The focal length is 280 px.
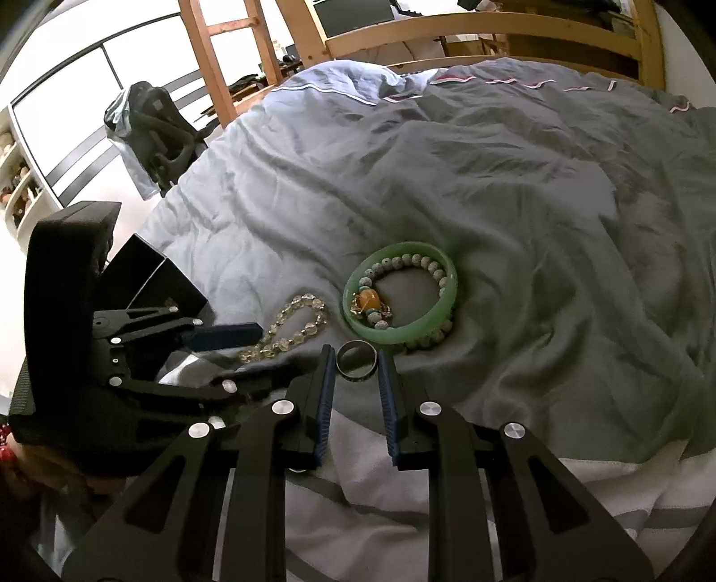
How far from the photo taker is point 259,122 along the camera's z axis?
382mm

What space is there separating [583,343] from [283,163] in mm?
331

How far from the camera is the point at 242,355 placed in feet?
0.598

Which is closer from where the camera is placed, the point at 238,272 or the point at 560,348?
the point at 560,348

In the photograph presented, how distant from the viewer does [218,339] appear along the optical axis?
16.6 centimetres

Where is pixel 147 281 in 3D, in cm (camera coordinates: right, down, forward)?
(-17.4, -0.7, 18.0)

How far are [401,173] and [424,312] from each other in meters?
0.113

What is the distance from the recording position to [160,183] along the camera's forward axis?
1.140m

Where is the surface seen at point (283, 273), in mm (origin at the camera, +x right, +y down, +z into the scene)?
(-60, -14, 218)

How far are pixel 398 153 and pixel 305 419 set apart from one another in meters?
0.234

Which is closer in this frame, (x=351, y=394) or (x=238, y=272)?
(x=351, y=394)

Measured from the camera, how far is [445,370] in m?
0.132

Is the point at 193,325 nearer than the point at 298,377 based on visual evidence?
No

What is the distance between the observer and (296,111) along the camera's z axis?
38.9cm

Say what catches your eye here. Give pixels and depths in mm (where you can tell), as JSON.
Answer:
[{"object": "black box", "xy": [148, 278]}, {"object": "clothes-draped chair", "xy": [148, 125], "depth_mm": 899}, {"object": "green bangle", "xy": [402, 334]}, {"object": "crystal bracelet", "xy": [291, 308]}, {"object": "pale bead bracelet", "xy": [425, 262]}, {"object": "dark metal ring", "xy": [355, 365]}]

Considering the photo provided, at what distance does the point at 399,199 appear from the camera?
197mm

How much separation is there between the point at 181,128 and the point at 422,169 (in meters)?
1.428

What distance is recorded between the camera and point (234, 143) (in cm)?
37.6
